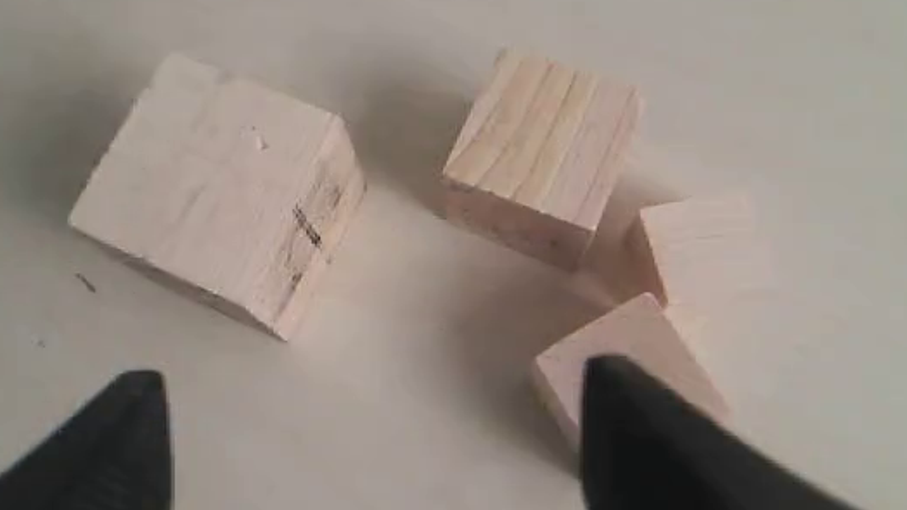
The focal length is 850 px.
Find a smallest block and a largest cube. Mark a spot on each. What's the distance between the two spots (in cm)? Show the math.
Smallest block: pixel (700, 256), depth ≈ 32.2 cm
Largest cube: pixel (227, 184), depth ≈ 31.8 cm
Difference in the image plane ≈ 17.9 cm
Depth difference = 32.2 − 31.8 = 0.4 cm
Straight-line distance = √(difference in the image plane² + depth difference²) = √(17.9² + 0.4²) = 17.9 cm
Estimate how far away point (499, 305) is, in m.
0.37
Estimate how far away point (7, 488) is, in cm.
8.7
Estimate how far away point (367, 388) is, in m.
0.36
